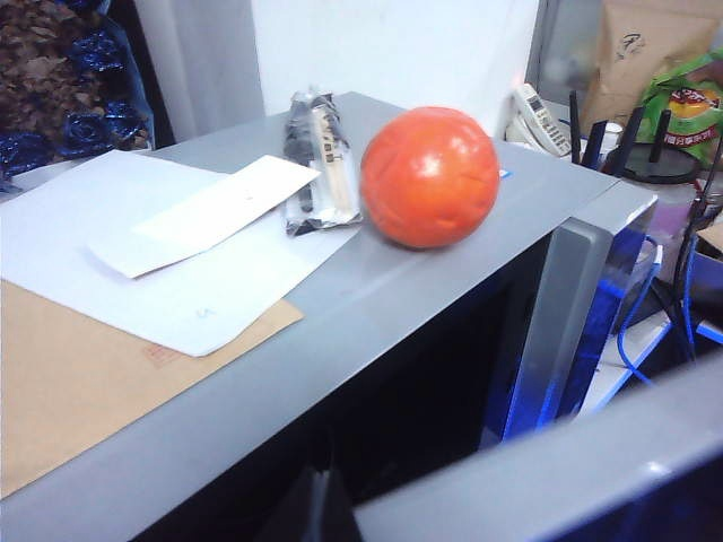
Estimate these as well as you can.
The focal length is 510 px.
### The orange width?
Around 74 millimeters

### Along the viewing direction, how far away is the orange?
Around 252 millimeters

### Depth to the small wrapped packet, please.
Around 362 millimeters

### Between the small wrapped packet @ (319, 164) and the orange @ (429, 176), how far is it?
Around 132 millimeters

